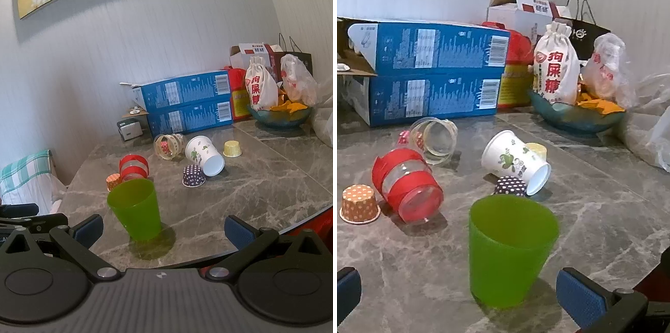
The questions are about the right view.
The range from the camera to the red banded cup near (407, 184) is 34.8 cm.
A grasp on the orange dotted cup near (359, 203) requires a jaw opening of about 4.3 cm.
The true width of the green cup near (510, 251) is 6.4 cm.
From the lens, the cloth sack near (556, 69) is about 64.8 cm away.
